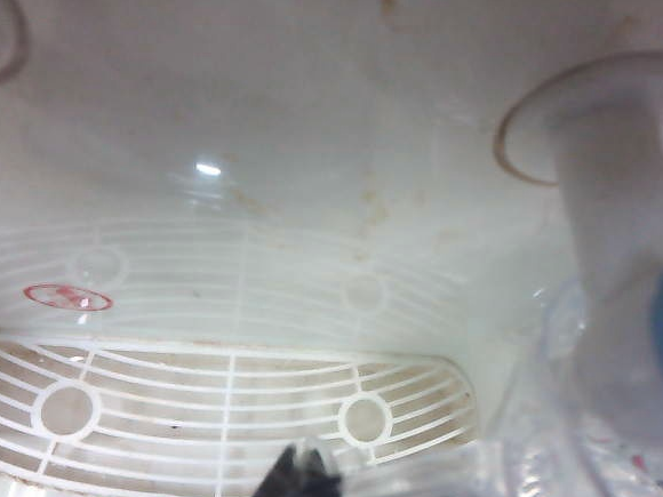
(1) Depth reading at the spot at pixel <249, 115>?
Solution: Depth: 3.4 inches.
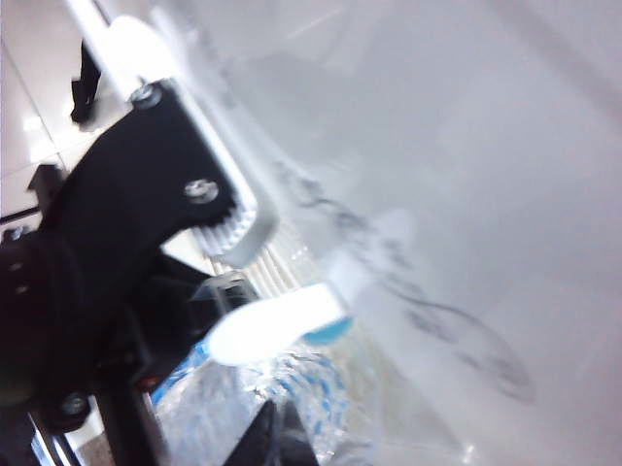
(2) Depth reading at the spot at pixel <429, 378>?
Solution: Depth: 4.7 inches.
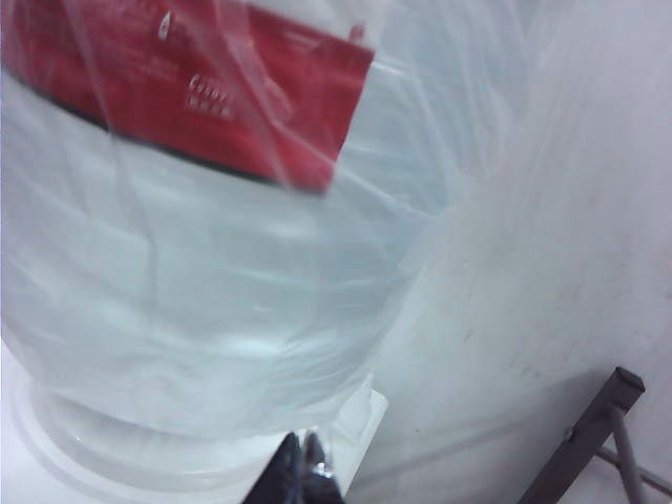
(3) Depth reading at the spot at pixel <395, 425>?
Solution: Depth: 19.4 inches.
